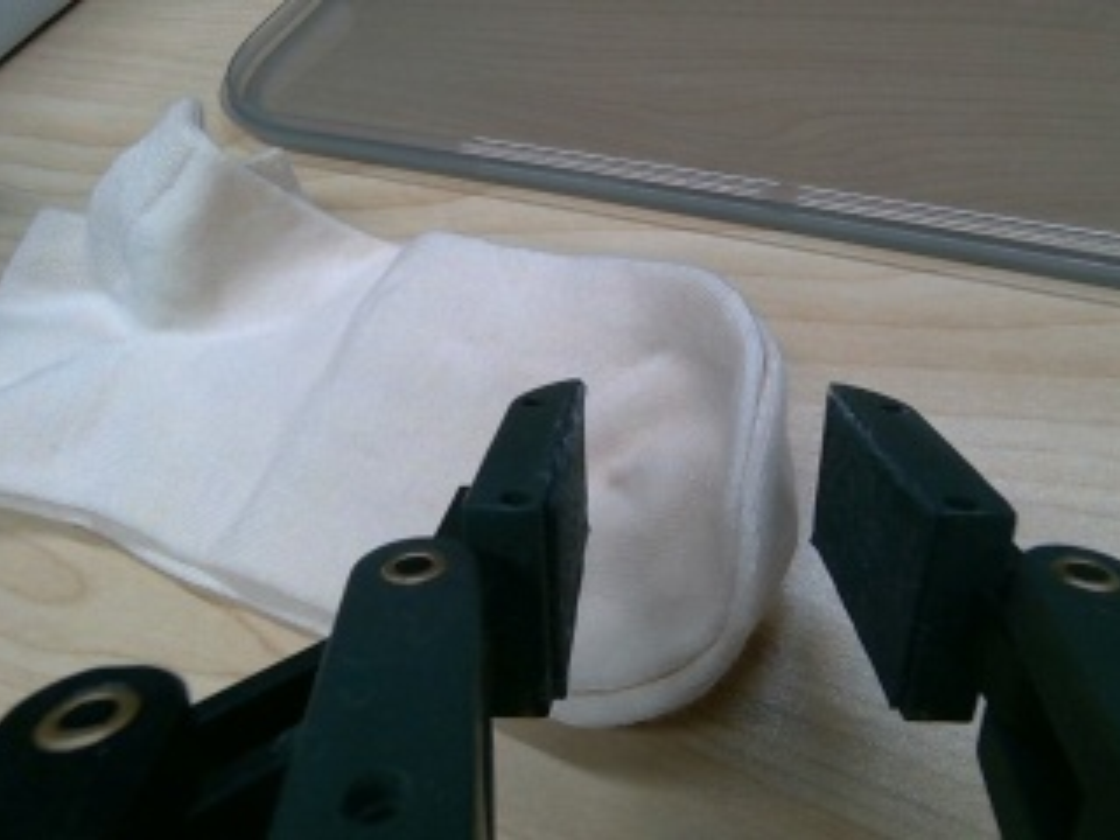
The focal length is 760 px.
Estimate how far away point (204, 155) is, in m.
0.151
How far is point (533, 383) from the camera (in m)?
0.141
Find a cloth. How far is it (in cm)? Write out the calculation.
Location: (225, 386)
Edge pixels: (298, 625), (437, 236)
Size in pixels = √((437 - 298)² + (625 - 236)²) = 413 px
True size ≈ 8.0 cm
Distance from the camera = focal length · true size / size in pixels = 760 · 8.0 / 413 = 14.7 cm
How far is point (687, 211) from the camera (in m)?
0.177
